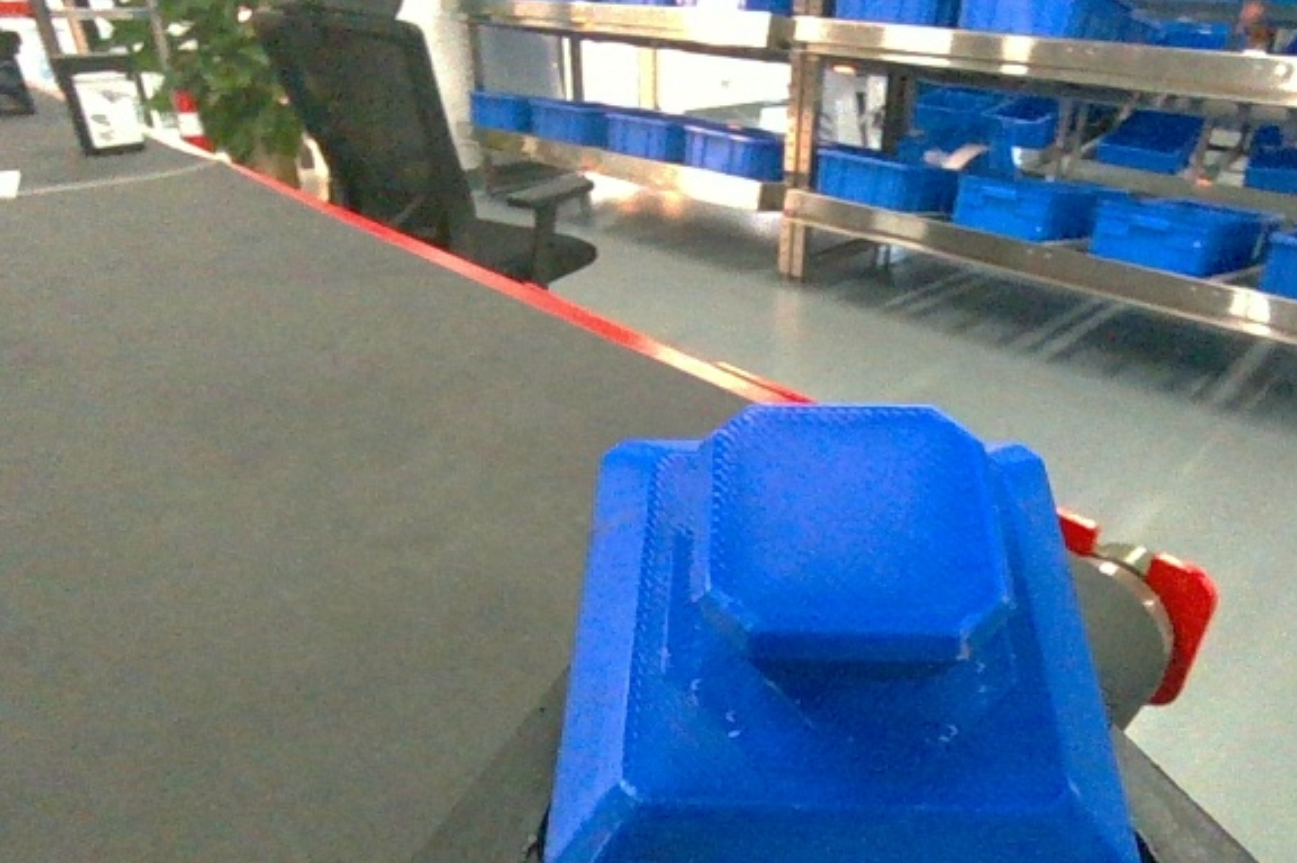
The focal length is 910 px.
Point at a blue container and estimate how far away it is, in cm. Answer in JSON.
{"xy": [837, 783], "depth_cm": 6.2}
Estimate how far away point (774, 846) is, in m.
0.063
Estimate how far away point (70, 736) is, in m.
0.371
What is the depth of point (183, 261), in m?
0.926
